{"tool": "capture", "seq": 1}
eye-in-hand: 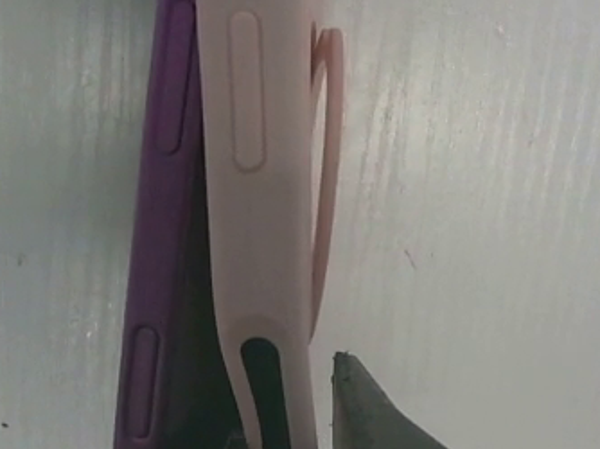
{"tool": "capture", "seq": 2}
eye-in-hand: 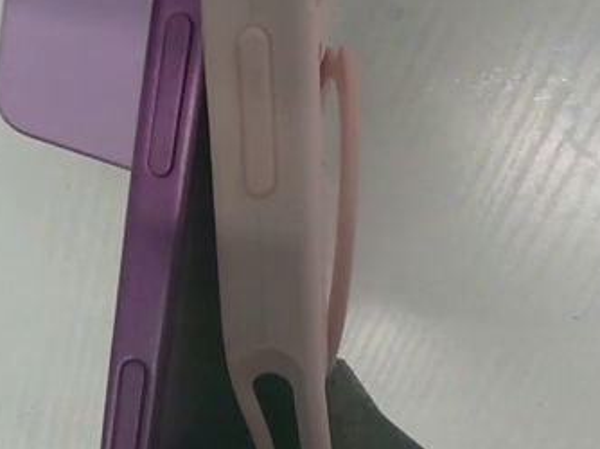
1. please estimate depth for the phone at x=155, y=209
The depth is 8.7 centimeters.
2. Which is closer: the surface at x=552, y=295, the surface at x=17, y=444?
the surface at x=552, y=295
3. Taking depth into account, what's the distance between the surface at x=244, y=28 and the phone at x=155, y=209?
approx 2.5 centimeters
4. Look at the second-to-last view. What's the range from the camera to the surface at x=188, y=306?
Close to 10.8 centimeters.
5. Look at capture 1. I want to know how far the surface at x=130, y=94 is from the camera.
That's 15.2 centimeters.
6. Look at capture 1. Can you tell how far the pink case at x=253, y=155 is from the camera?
That's 8.7 centimeters.
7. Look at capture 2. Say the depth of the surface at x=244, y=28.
7.4 centimeters from the camera.
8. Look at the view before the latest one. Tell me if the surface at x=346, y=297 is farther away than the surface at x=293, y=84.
yes
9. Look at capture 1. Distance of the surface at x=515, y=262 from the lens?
It's 17.2 centimeters away.
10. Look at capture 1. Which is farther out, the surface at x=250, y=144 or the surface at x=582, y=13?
The surface at x=582, y=13 is the farther one.
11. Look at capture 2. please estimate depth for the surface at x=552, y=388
Its depth is about 19.7 centimeters.
